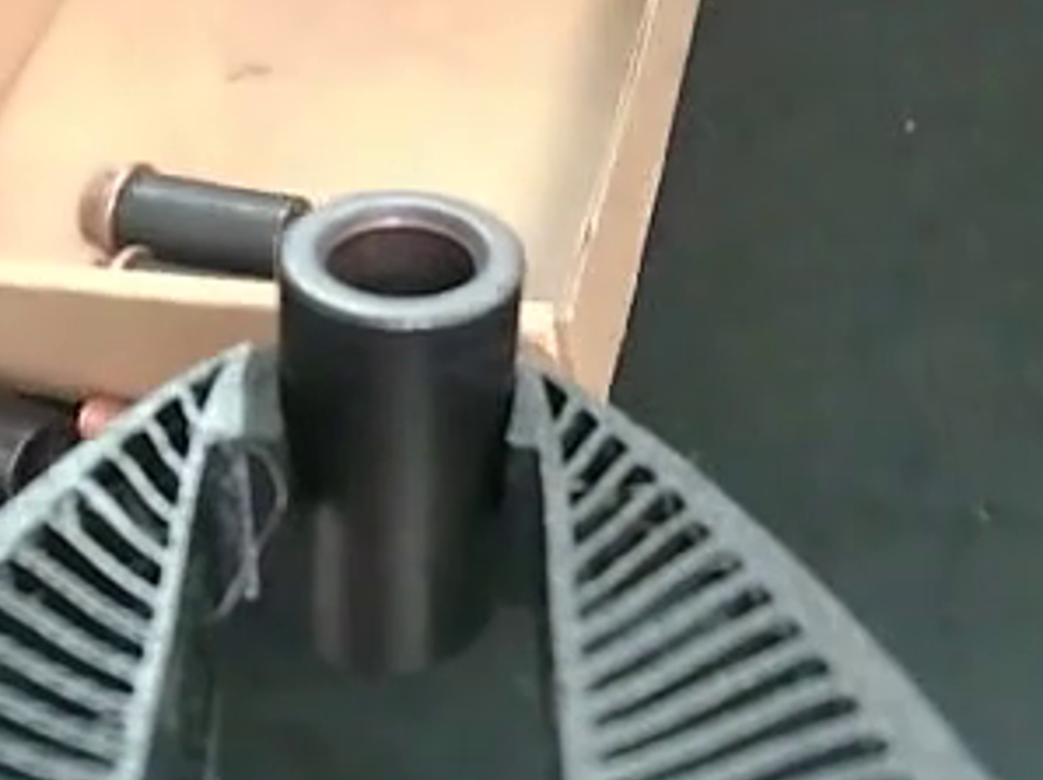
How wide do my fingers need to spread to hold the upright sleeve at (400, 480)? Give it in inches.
0.7 inches
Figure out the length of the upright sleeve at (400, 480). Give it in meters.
0.042 meters
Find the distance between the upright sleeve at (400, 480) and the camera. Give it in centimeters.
12.7 centimeters
